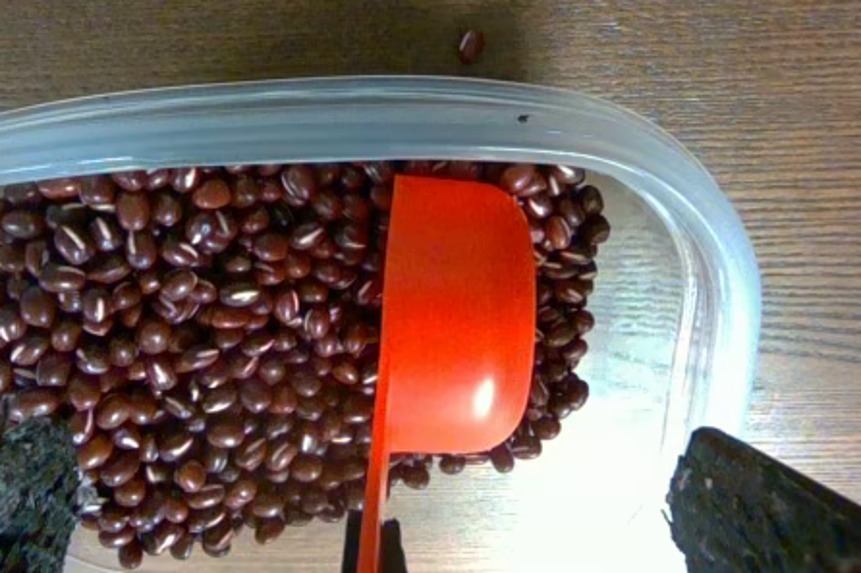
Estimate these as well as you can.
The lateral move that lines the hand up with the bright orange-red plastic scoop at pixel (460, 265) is 1.4 centimeters to the right.
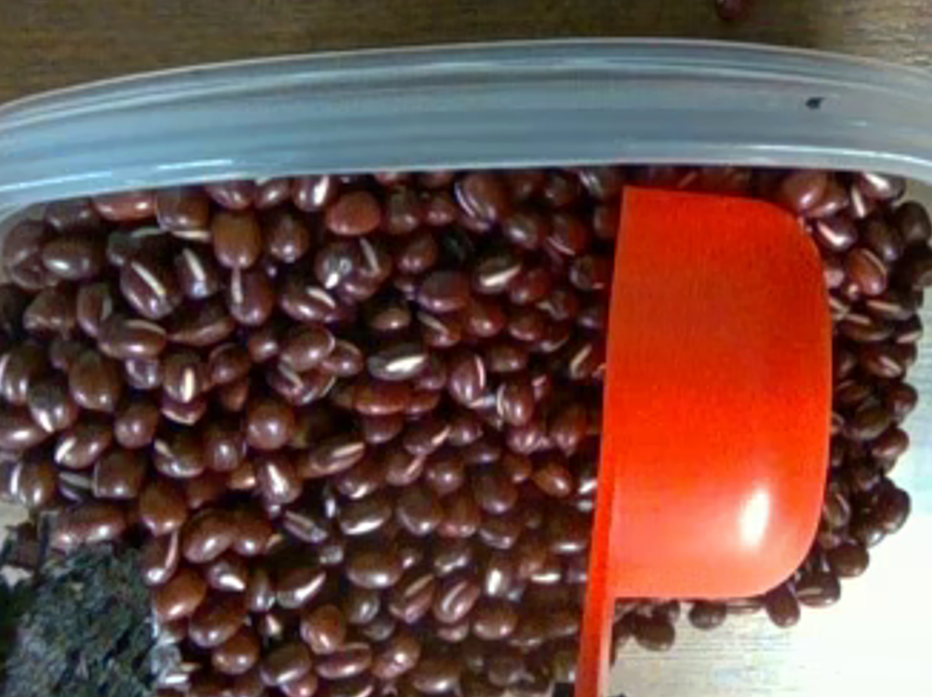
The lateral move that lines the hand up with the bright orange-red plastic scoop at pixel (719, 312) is 1.4 centimeters to the right.
